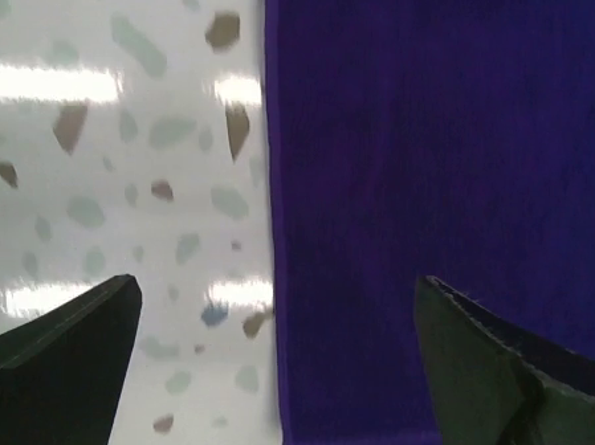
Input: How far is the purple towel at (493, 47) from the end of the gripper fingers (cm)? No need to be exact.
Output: 19 cm
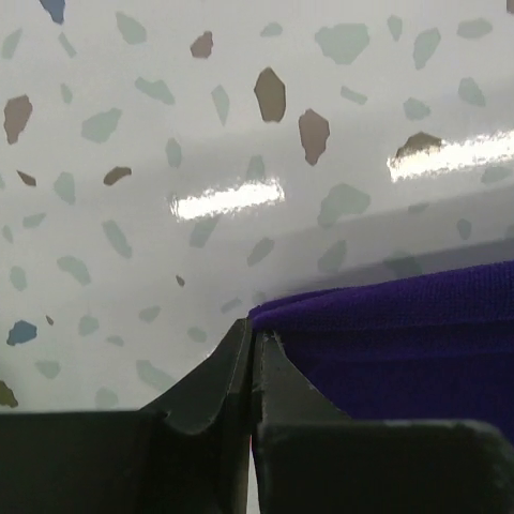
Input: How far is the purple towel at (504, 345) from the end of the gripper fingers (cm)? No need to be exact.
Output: 10 cm
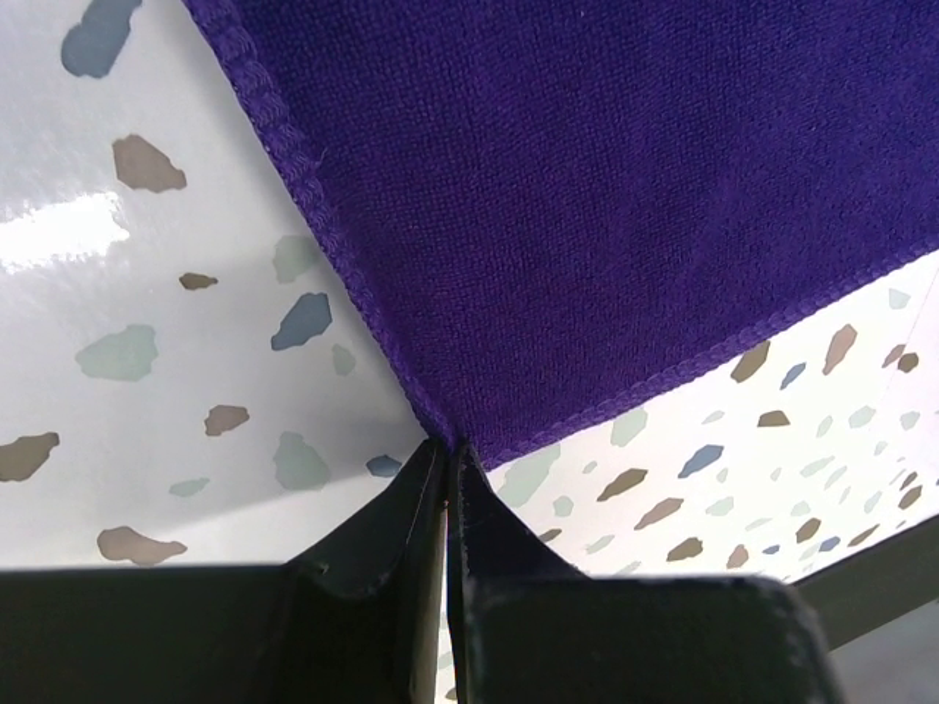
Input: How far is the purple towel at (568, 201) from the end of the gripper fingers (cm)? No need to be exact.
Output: 7 cm
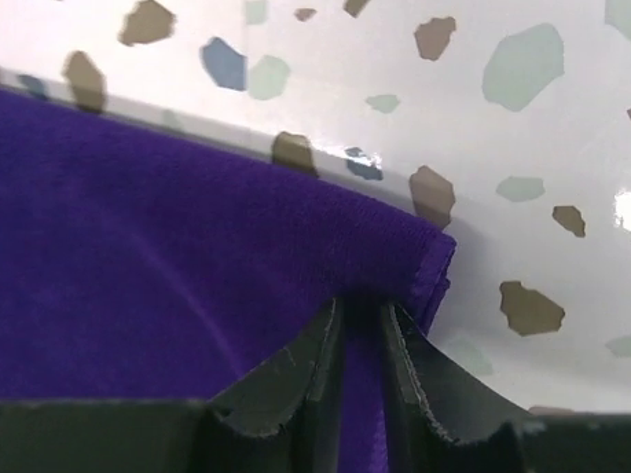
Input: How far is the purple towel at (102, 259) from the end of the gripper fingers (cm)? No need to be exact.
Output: 9 cm
